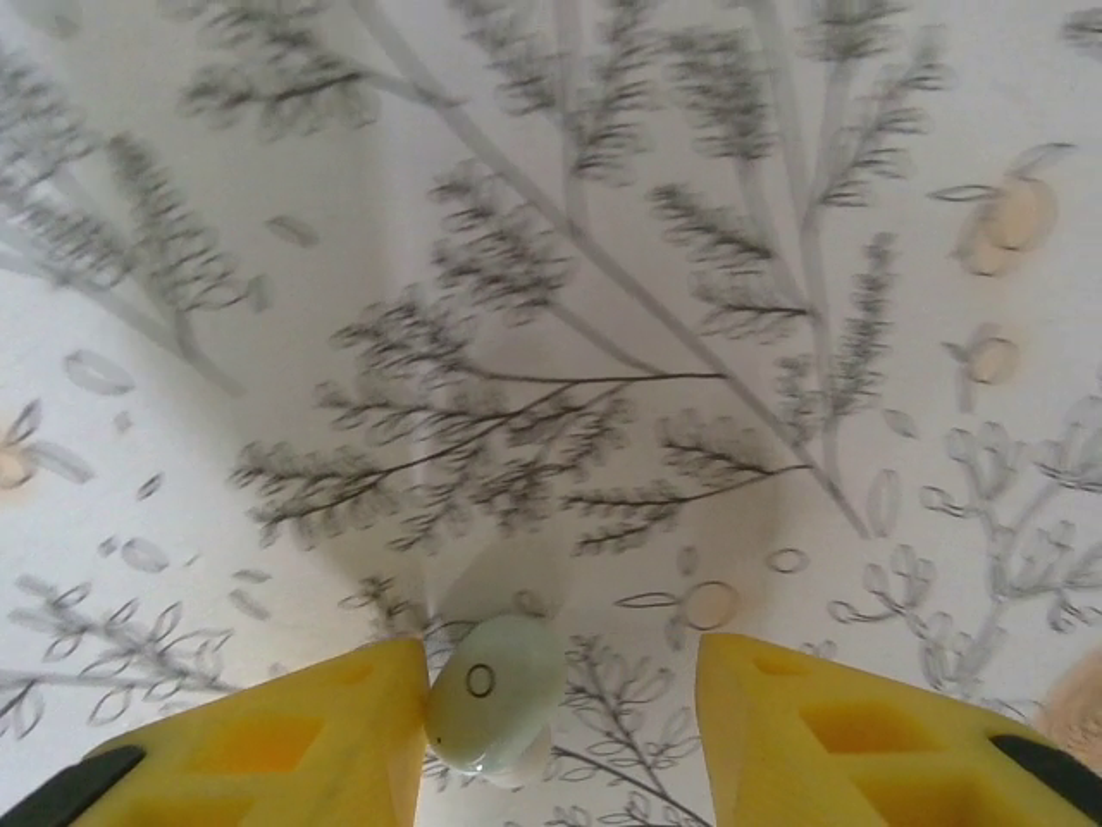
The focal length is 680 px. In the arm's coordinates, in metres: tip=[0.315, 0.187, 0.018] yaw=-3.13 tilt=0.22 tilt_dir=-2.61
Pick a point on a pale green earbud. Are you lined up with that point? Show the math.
Pale green earbud: at (495, 696)
Spot straight below the gripper: (564, 669)
Offset right in the picture ≈ -0.011 m
Offset up in the picture ≈ -0.001 m
Picture right, in the arm's axes = (cos(yaw), sin(yaw)) = (cos(-3.13), sin(-3.13)) = (-1.000, -0.012)
Picture up, in the arm's axes = (-sin(yaw), cos(yaw)) = (0.012, -1.000)
Move = offset right × picture right + offset up × picture up = -0.011 × (-1.000, -0.012) + (-0.001) × (0.012, -1.000) = (0.011, 0.001) m
Goal = tip + move = (0.315, 0.187) + (0.011, 0.001) = (0.326, 0.188) m
Distance to move = √(0.011² + 0.001²) = 0.011 m
Lined up (within 0.02 m)? 0.011 < 0.02, so yes
